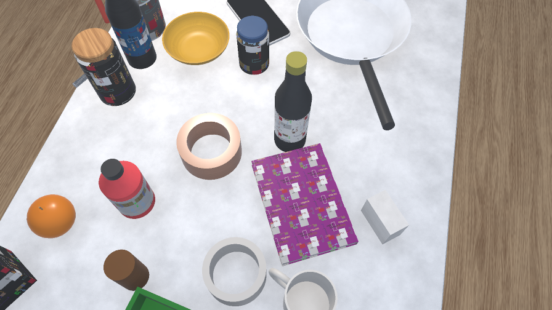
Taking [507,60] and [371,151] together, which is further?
[507,60]

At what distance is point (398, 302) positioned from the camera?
689mm

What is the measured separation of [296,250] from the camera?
706 millimetres

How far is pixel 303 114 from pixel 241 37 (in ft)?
0.696

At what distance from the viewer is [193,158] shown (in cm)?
74.6

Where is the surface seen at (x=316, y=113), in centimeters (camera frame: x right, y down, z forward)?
(8.0, -8.1, 84.8)

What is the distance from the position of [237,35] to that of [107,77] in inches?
9.69

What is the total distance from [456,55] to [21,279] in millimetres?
905

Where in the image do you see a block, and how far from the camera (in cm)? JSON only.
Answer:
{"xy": [384, 216], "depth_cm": 69.6}

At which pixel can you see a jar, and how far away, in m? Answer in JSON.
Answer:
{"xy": [253, 45], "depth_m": 0.805}

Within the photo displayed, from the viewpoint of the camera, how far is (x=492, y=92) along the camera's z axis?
190.8 cm

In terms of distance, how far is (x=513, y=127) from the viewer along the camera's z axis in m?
1.828

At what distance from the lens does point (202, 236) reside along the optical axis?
2.408 ft

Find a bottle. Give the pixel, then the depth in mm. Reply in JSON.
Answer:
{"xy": [126, 188], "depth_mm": 658}

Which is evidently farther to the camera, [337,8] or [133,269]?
[337,8]

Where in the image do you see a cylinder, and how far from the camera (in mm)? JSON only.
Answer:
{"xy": [125, 270], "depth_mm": 624}

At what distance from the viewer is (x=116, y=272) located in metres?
0.622

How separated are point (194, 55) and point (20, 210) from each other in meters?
0.435

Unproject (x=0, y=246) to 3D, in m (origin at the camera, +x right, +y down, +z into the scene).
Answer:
(-0.433, 0.145, 0.682)

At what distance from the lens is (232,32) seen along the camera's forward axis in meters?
0.939

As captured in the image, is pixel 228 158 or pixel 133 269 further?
pixel 228 158
